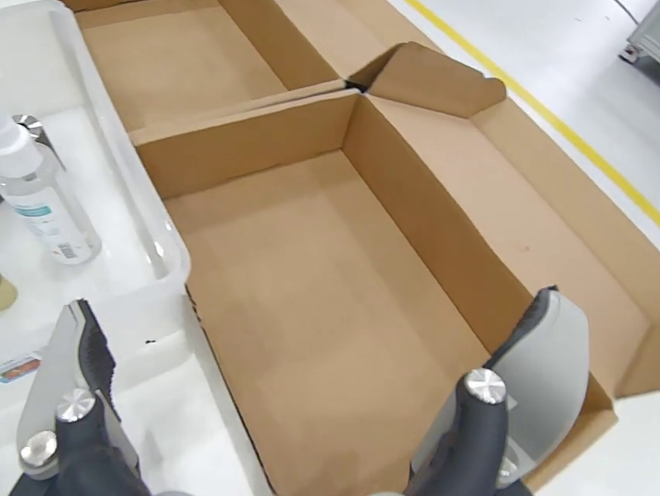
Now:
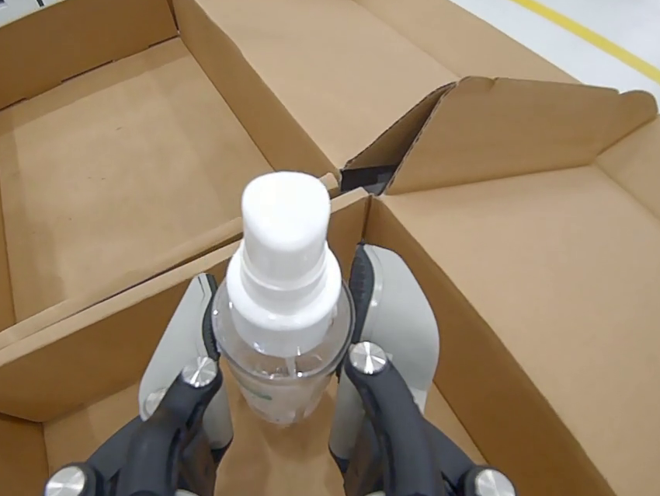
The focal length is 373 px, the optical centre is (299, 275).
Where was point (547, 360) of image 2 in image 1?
[436, 166]
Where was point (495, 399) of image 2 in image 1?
[412, 191]
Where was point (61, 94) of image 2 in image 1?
[119, 12]
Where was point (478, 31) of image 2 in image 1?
[415, 34]
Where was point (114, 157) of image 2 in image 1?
[173, 63]
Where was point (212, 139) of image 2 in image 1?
[244, 64]
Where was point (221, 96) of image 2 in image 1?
[248, 38]
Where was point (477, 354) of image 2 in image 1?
[406, 169]
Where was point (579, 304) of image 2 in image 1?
[451, 158]
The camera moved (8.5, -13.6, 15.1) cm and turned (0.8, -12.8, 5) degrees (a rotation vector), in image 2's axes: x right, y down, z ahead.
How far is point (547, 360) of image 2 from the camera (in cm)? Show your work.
In image 1: (436, 166)
Lens distortion: too large to triangulate
Depth by eye ≈ 13.7 cm
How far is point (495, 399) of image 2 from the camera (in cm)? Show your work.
In image 1: (412, 191)
Lens distortion: too large to triangulate
Depth by eye ≈ 15.4 cm
